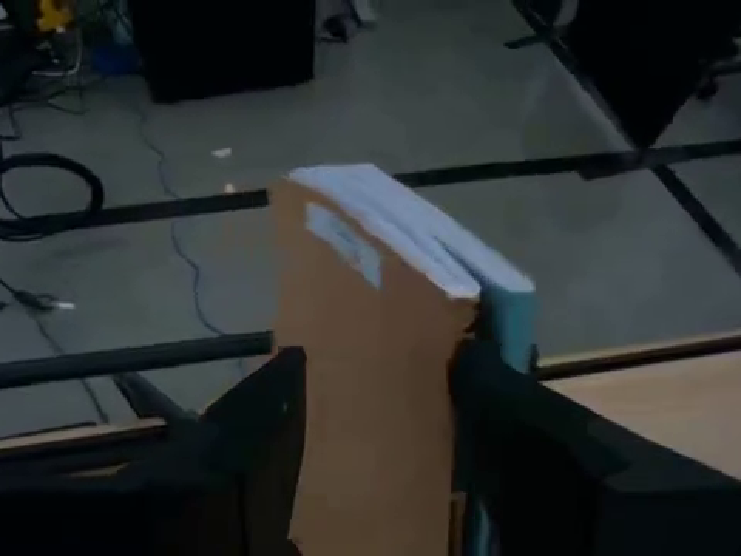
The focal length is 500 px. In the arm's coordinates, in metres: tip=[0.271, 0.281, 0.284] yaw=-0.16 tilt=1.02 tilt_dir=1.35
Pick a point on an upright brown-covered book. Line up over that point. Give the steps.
Upright brown-covered book: at (372, 340)
Spot straight below the gripper: (359, 419)
Gap right in the picture ≈ 0.001 m
Gap up in the picture ≈ 0.012 m
Picture right, in the arm's axes = (cos(yaw), sin(yaw)) = (cos(-0.16), sin(-0.16)) = (0.987, -0.159)
Picture up, in the arm's axes = (-sin(yaw), cos(yaw)) = (0.159, 0.987)
Move = gap right · picture right + gap up · picture up = 0.001 · (0.987, -0.159) + 0.012 · (0.159, 0.987) = (0.003, 0.012) m
Goal = tip + move = (0.271, 0.281) + (0.003, 0.012) = (0.274, 0.293) m
Distance to move = √(0.003² + 0.012²) = 0.012 m
Lined up to begin with (within 0.02 m)? 0.012 < 0.02, so yes
